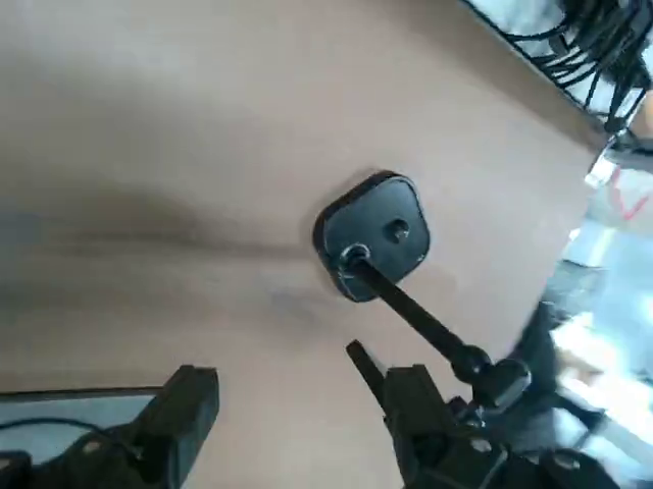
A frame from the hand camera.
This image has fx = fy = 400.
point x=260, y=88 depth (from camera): 0.32 m
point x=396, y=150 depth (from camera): 0.40 m
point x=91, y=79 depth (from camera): 0.26 m
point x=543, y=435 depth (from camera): 1.37 m
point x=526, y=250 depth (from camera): 0.59 m
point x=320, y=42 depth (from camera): 0.32 m
